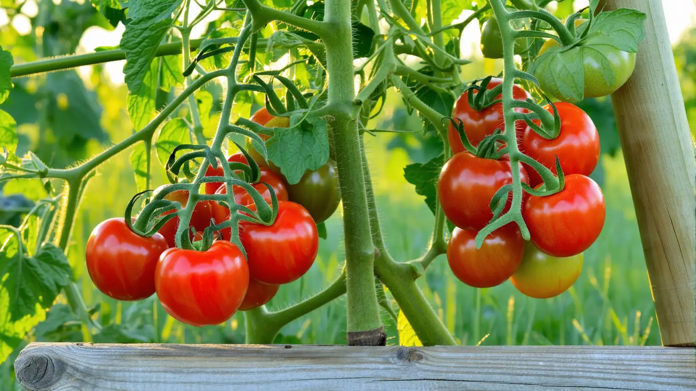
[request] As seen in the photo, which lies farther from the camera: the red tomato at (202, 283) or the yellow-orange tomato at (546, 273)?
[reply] The yellow-orange tomato
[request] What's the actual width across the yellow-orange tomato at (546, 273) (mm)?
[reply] 56 millimeters
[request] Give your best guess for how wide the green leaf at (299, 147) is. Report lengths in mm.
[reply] 48 millimeters
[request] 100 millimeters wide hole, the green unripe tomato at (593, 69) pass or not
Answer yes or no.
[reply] Yes
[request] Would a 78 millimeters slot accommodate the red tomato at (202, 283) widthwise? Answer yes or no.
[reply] Yes
